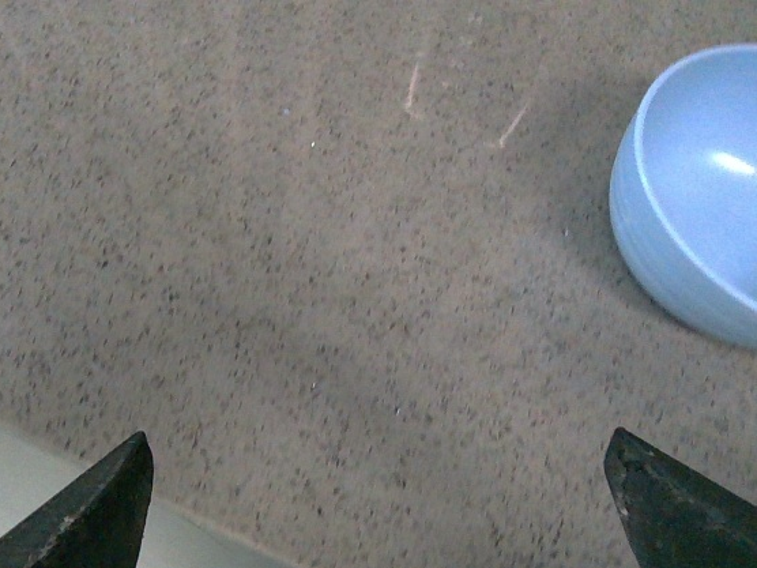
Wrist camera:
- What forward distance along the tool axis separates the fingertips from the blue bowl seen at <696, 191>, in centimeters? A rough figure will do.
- Roughly 19 cm
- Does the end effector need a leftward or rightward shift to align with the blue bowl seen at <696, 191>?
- Right
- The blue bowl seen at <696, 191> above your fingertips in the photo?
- Yes
